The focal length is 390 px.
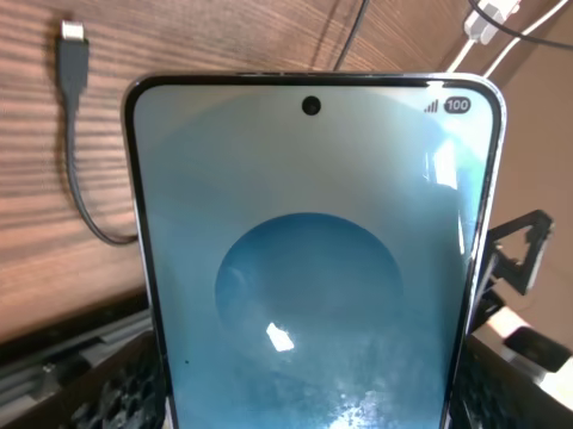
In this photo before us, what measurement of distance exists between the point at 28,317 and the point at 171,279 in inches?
9.24

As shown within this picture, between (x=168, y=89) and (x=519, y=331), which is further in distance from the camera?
(x=519, y=331)

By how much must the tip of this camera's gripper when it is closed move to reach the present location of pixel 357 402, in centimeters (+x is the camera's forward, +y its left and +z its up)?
(0.4, -1.4, -1.5)

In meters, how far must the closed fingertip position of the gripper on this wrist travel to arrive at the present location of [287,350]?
0.004

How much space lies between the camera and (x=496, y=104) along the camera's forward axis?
0.246 ft

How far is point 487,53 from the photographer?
1.743ft

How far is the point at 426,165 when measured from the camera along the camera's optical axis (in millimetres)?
80

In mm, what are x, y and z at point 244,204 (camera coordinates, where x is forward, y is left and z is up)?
(85, 9, 2)

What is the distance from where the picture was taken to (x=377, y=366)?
0.095m

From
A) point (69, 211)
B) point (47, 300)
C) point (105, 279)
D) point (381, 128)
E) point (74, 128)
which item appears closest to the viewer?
point (381, 128)

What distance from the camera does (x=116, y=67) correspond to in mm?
186

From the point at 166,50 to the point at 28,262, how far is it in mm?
147

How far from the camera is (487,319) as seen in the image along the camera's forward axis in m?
0.313

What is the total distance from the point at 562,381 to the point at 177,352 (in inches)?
12.58

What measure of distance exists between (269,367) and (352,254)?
1.45 inches

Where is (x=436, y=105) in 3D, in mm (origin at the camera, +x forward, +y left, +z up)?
(77, -30, 22)

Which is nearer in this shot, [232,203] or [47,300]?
[232,203]

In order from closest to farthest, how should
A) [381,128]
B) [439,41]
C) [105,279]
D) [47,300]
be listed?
[381,128], [47,300], [105,279], [439,41]

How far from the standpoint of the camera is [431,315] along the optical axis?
0.090 m

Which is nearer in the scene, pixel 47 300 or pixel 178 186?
pixel 178 186

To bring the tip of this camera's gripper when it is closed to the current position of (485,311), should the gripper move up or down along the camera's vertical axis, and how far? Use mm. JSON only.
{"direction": "down", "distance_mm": 49}

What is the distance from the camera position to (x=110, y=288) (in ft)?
1.015

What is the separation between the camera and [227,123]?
0.081 m

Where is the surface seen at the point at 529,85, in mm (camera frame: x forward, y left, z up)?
(721, -472, 252)

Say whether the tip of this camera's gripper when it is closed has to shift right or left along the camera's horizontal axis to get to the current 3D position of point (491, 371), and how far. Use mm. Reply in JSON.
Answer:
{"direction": "right", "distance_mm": 34}

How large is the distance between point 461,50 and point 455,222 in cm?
45.3

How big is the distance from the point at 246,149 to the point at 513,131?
0.829m
